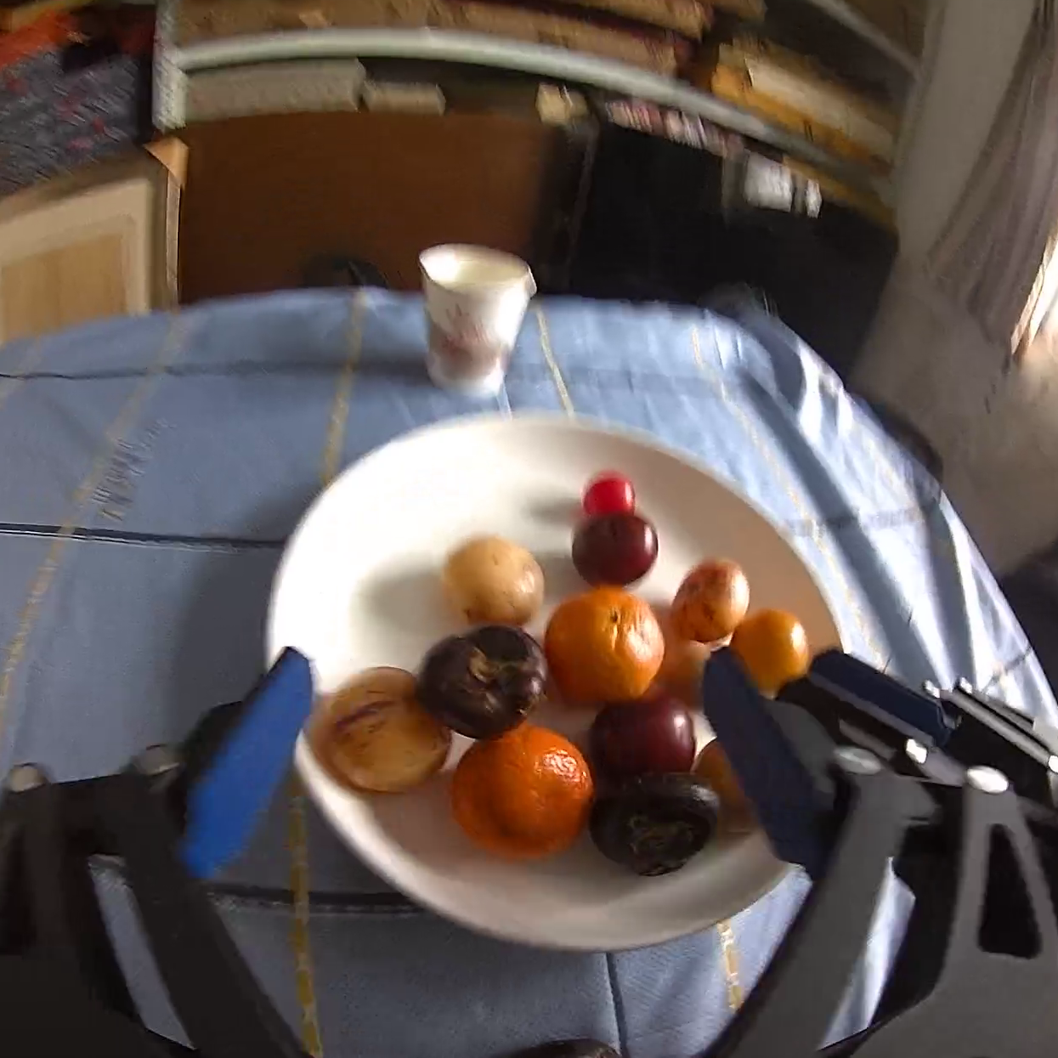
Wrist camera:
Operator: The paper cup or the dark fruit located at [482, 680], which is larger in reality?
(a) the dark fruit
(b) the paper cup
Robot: (b) the paper cup
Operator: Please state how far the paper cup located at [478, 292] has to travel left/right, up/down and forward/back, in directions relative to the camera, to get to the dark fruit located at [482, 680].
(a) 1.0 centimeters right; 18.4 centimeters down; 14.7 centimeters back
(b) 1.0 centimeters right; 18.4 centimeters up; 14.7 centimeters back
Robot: (a) 1.0 centimeters right; 18.4 centimeters down; 14.7 centimeters back
